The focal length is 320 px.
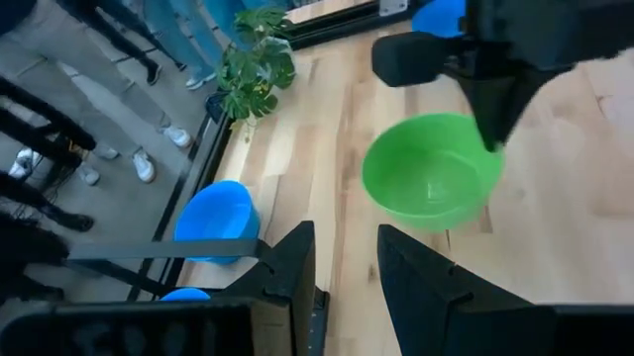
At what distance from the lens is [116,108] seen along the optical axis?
2.03 m

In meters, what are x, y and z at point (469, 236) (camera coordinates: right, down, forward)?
(0.158, 0.059, 0.339)

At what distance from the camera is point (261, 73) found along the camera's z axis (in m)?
0.55

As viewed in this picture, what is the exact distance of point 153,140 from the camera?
2.37 meters

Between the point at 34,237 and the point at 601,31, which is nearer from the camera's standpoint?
the point at 601,31

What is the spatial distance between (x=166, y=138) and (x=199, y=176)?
80.60 inches

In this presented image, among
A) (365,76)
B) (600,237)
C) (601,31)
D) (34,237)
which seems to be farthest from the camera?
(34,237)

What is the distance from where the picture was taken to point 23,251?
5.356 feet

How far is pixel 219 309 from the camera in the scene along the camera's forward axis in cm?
3.6

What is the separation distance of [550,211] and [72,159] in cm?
304.2

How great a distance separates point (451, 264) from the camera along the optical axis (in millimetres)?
75

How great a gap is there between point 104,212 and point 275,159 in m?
2.14

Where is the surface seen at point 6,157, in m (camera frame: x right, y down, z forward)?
(-2.529, -0.187, 2.565)

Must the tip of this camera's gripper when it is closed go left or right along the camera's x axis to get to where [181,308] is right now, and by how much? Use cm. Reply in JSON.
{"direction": "left", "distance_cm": 2.6}

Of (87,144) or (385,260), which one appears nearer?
(385,260)

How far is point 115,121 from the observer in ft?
6.60

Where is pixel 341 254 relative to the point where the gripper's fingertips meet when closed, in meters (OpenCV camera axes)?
(0.015, 0.069, 0.272)

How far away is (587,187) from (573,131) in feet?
0.25

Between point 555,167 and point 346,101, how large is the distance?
1.000 ft

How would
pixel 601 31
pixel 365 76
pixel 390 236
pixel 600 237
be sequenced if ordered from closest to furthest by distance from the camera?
pixel 390 236 < pixel 601 31 < pixel 600 237 < pixel 365 76

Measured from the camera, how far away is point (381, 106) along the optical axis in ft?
1.62

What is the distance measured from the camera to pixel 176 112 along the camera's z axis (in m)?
2.50

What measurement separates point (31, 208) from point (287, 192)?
2401 millimetres

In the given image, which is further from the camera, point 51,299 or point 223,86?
point 51,299

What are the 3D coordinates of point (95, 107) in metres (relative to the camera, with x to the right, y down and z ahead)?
(-1.334, -0.439, 1.890)

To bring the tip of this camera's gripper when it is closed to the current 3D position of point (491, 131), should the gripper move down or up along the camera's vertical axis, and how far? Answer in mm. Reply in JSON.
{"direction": "up", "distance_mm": 59}

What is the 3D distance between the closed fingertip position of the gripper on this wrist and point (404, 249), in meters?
0.03
